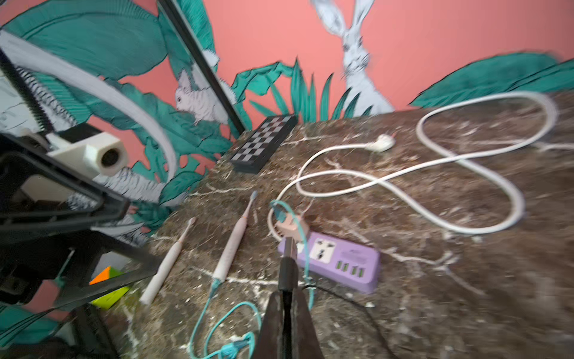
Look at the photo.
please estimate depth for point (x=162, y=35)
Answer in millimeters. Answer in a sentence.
It's 628 mm away.

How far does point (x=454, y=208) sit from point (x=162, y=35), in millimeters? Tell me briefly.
~858 mm

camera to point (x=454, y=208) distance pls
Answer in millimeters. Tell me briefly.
Maybe 303 mm.

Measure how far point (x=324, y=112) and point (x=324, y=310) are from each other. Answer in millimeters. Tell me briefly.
Close to 526 mm.

